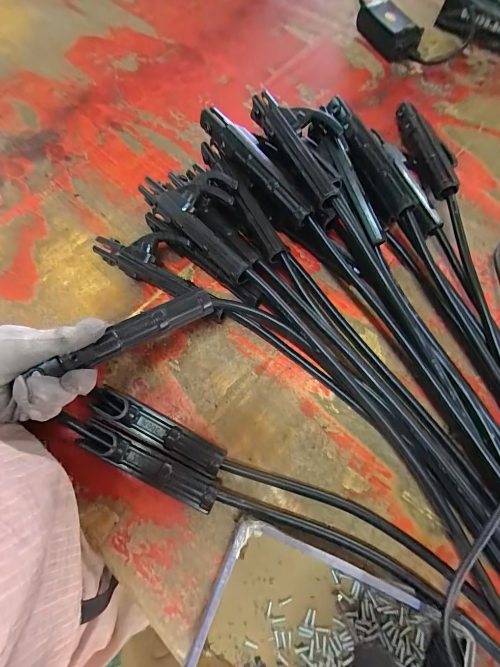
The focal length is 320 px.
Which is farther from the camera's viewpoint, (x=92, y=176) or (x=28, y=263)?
(x=92, y=176)

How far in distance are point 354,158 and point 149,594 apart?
53.9 centimetres

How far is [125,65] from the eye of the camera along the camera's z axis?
0.60m

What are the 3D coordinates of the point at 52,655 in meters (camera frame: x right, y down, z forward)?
(-0.153, 0.250, 0.246)

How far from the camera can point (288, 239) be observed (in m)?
0.44

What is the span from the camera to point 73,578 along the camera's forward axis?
0.26 m

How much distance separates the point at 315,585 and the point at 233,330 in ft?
0.91

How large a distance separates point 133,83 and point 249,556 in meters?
0.74

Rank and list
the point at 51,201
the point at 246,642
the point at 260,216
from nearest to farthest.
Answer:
the point at 246,642, the point at 260,216, the point at 51,201

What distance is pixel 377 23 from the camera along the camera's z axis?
22.83 inches

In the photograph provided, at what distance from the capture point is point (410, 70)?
582 millimetres

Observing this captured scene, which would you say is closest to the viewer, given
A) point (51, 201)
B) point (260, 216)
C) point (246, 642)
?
point (246, 642)

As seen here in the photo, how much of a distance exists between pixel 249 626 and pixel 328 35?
3.074 ft

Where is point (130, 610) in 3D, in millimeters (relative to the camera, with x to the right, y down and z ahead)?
(-143, 331, 379)

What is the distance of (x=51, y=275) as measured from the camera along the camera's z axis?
0.42 metres

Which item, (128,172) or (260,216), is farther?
(128,172)

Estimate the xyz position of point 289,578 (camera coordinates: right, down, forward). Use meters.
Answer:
(0.038, 0.236, 0.304)

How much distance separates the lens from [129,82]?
0.56m

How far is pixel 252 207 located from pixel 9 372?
31.1 cm

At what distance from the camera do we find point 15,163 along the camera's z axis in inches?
19.25

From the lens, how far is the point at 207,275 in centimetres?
42.6

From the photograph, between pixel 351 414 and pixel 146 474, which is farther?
pixel 351 414

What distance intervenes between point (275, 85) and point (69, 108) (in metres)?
0.35
